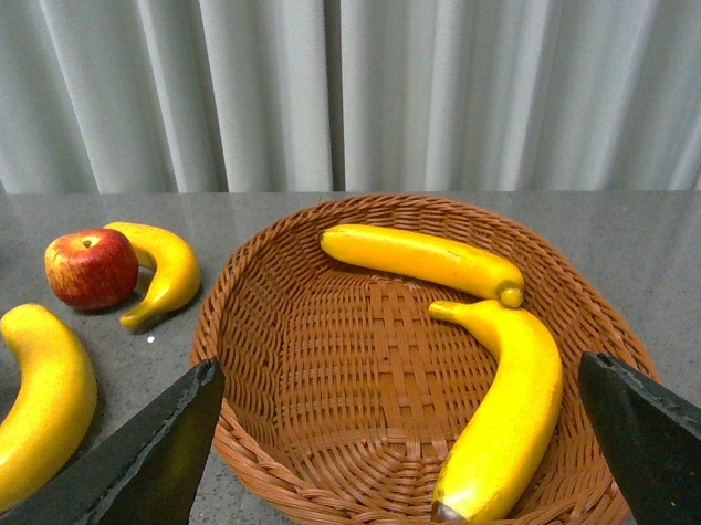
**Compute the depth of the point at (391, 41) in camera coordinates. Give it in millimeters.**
approximately 573 mm

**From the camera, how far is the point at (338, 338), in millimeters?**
approximately 335 mm

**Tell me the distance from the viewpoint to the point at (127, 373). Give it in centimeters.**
approximately 32.2 cm

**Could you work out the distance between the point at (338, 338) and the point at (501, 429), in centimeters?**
approximately 14.8 cm

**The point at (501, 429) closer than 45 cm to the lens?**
yes

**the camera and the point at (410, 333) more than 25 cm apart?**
yes

